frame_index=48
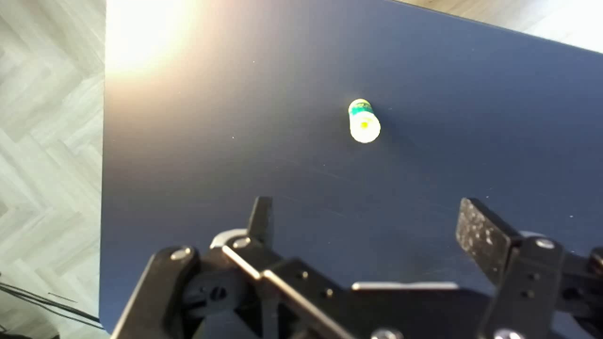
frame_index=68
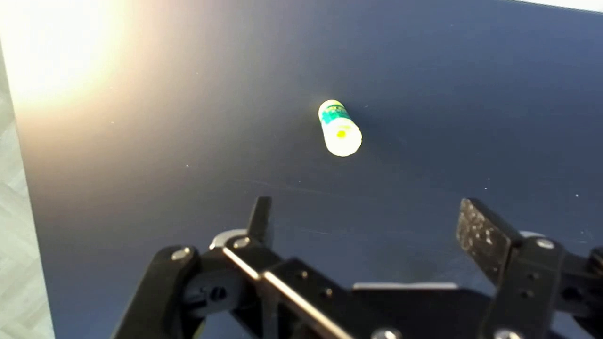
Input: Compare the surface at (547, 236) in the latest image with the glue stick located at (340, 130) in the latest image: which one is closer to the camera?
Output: The glue stick located at (340, 130) in the latest image, it seems.
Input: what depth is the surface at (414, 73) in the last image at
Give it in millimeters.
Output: Maybe 392 mm.
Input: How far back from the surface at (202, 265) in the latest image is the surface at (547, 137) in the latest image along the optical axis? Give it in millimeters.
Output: That's about 310 mm.
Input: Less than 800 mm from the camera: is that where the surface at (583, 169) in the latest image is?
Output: yes
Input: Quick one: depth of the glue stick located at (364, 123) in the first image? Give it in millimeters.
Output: About 385 mm from the camera.
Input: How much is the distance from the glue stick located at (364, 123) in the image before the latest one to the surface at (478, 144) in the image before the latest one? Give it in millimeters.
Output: About 196 mm apart.
